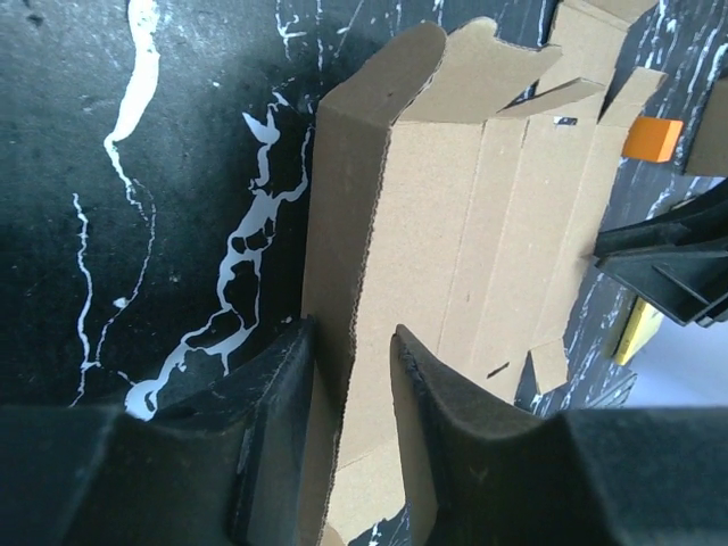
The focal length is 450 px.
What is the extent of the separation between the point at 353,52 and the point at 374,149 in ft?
0.179

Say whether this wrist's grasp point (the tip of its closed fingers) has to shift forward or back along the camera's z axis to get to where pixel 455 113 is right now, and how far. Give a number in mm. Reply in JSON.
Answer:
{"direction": "forward", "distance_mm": 21}

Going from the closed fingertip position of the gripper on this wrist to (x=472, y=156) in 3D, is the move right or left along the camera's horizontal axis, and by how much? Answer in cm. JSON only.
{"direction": "right", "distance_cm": 5.5}

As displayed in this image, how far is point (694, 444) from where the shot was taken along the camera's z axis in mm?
32

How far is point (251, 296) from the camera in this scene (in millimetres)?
154

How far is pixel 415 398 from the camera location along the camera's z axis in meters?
0.083

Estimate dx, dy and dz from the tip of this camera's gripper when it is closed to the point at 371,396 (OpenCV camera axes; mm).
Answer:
(9, 40, 69)

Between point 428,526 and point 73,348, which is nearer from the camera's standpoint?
point 428,526

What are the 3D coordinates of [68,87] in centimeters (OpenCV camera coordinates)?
(-6.4, -4.2, 9.8)

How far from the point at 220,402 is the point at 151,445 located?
4.2 cm

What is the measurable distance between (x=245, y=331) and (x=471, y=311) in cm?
14.5

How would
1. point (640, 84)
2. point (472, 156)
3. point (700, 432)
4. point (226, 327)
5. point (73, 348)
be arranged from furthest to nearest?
point (640, 84)
point (472, 156)
point (226, 327)
point (73, 348)
point (700, 432)

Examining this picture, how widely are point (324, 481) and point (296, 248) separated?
0.081 m

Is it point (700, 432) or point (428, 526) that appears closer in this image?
point (700, 432)

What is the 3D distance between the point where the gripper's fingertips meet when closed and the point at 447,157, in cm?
8.9

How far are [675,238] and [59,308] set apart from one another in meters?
0.398

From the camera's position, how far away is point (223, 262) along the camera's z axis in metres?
0.141

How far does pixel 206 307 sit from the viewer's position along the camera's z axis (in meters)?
0.143

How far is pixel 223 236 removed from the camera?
13.8 centimetres

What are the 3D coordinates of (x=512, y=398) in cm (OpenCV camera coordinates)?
(13.1, 10.2, 37.1)

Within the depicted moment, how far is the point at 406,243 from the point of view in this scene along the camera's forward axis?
19.2 cm

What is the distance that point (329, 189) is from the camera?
12.9 centimetres

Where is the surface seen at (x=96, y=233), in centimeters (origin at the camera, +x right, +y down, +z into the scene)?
(-6.6, -1.1, 11.3)

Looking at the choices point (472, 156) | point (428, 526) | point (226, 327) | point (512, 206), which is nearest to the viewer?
point (428, 526)

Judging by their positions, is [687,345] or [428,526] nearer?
[428,526]

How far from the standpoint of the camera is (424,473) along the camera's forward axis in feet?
0.241

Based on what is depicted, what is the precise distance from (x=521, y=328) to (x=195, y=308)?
0.251m
